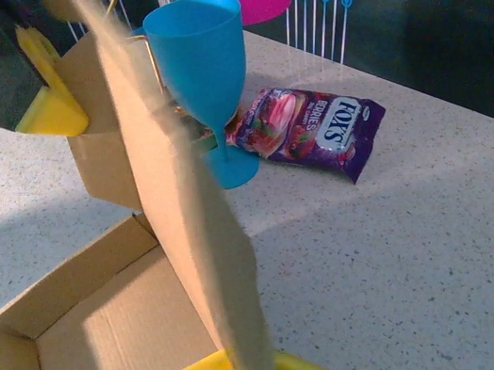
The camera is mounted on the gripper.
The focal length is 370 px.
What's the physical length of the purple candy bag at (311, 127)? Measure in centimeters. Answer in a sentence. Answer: It comes to about 15.5 cm.
